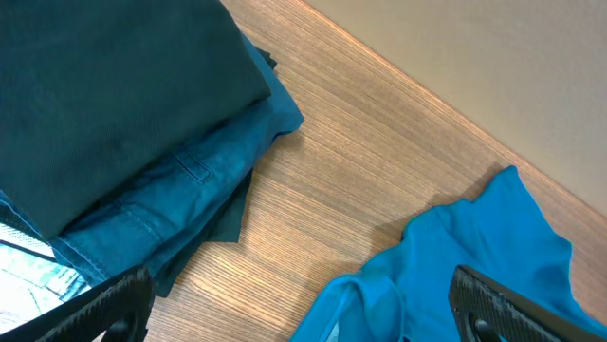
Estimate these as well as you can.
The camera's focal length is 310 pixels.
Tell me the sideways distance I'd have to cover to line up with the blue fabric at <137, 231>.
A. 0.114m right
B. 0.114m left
B.

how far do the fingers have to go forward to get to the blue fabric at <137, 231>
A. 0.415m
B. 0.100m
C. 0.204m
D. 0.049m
B.

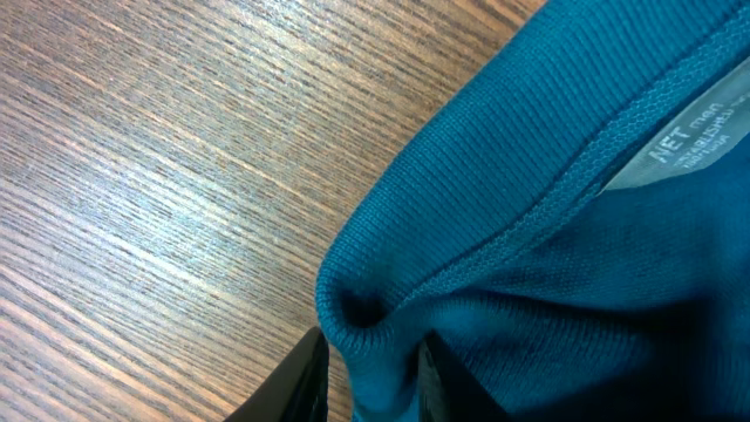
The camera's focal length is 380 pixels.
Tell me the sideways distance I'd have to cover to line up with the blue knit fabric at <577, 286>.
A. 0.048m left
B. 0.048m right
B.

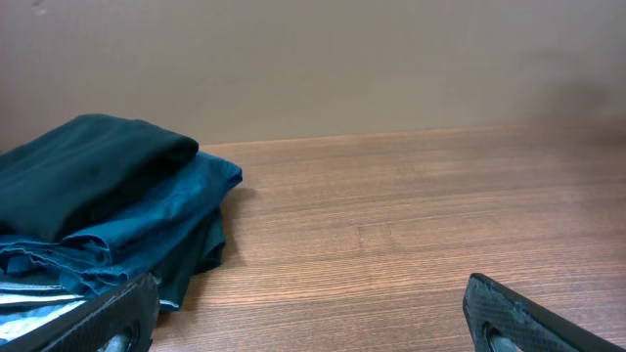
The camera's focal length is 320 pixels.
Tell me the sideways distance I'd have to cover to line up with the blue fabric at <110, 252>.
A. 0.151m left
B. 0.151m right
A.

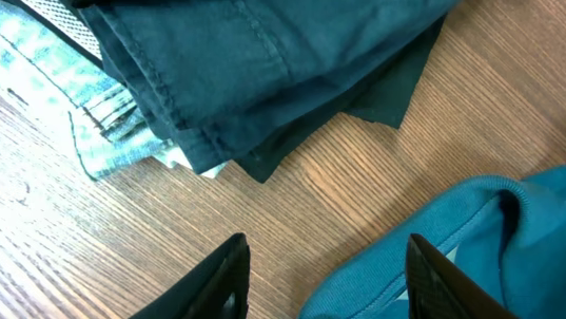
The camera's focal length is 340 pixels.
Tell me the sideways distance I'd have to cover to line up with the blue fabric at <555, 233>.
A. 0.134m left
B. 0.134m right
B.

